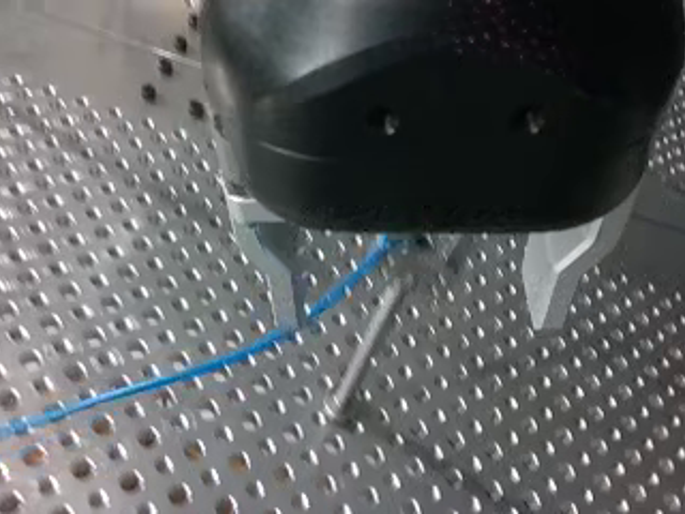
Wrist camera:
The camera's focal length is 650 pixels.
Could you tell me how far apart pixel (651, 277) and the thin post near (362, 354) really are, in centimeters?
approximately 25.7 centimeters
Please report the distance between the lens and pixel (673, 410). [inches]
approximately 14.5 inches
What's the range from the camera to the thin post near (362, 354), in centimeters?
approximately 28.0 centimeters
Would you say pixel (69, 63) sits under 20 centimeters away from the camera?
nope
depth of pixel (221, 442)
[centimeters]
approximately 29.2 centimeters
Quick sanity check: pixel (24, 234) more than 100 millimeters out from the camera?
yep
